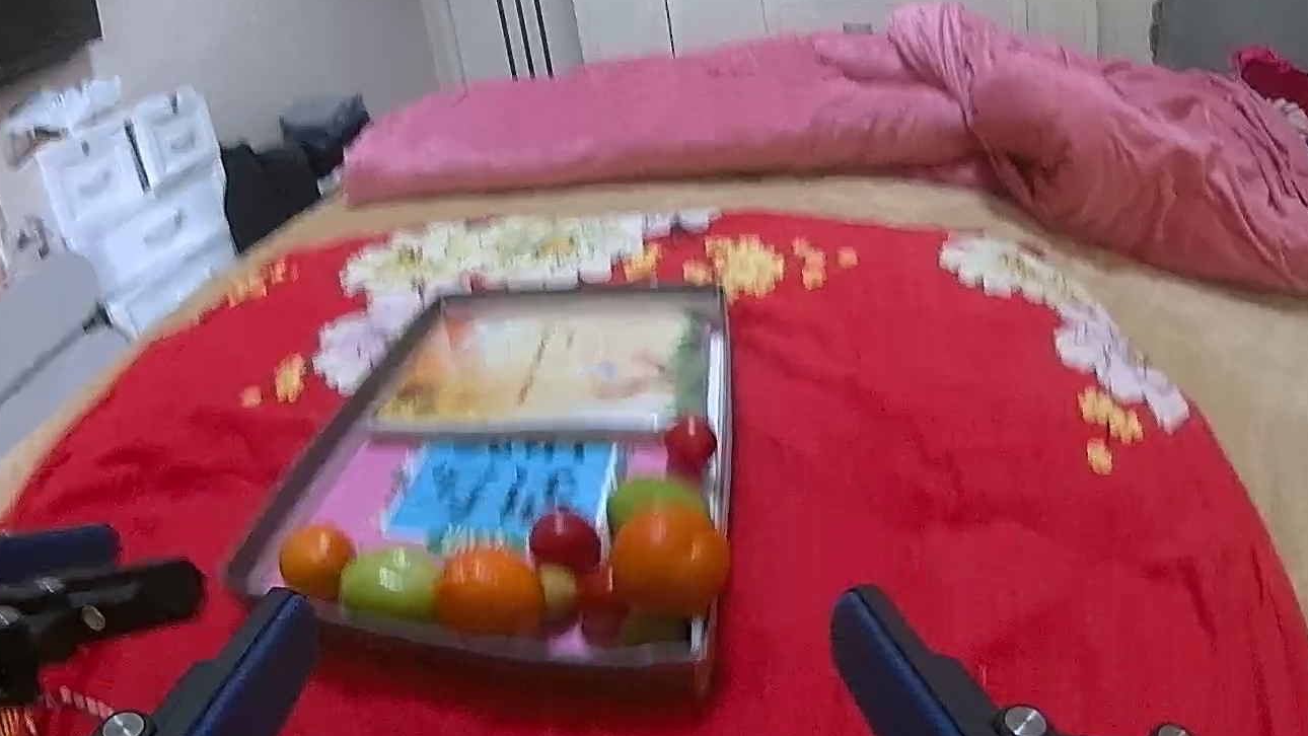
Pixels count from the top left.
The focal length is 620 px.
the orange near (672, 560) measured width: 4.1 centimeters
deeper object, the tray near (413, 413) vs the pink quilt near (1032, 130): The pink quilt
line length the pink quilt near (1032, 130) to the orange near (672, 560): 59.1 centimeters
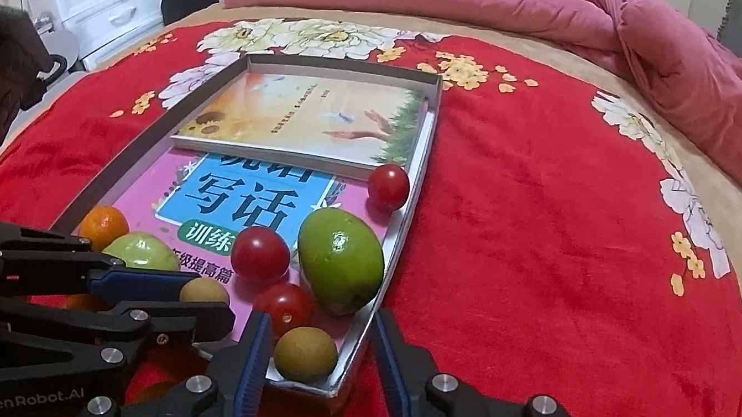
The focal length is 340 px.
the green mango near (339, 249) measured width: 3.8 centimeters
deeper object, the green mango near (339, 249) vs the orange near (102, 224): The orange
line length the orange near (102, 224) to the green mango near (339, 249): 15.3 centimeters
